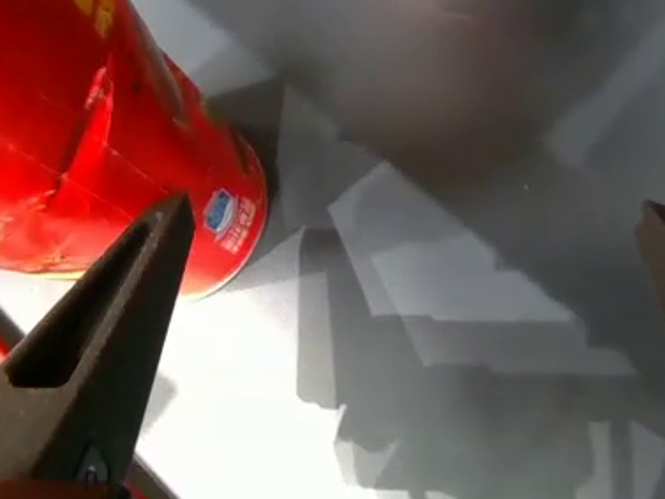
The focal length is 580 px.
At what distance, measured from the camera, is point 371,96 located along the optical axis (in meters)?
0.203

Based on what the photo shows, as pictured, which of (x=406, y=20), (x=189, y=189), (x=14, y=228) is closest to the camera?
(x=14, y=228)

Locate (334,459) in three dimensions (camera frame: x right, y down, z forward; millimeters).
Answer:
(1, 65, 182)

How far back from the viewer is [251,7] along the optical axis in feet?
0.712

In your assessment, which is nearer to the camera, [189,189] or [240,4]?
[189,189]

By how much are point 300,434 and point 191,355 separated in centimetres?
4.4

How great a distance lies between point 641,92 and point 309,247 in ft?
0.413

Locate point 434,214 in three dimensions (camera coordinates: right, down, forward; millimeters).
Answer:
(34, -12, 192)

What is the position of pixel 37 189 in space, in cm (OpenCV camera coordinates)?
(-4.5, -0.9, 9.2)

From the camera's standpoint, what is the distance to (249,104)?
20.8cm

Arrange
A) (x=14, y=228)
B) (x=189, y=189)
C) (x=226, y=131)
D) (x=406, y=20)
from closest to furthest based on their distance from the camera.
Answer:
(x=14, y=228), (x=189, y=189), (x=226, y=131), (x=406, y=20)

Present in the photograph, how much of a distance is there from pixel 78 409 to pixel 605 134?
0.585ft

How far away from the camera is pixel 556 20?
7.85 inches

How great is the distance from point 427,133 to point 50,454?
6.19 inches

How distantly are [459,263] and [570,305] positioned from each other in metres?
0.038

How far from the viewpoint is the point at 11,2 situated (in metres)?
0.071

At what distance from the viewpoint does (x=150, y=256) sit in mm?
102

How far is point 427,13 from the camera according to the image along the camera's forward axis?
0.207m

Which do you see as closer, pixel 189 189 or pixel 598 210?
pixel 189 189

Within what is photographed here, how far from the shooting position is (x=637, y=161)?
0.186m

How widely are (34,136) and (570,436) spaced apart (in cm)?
16.3

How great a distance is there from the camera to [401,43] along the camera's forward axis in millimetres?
206
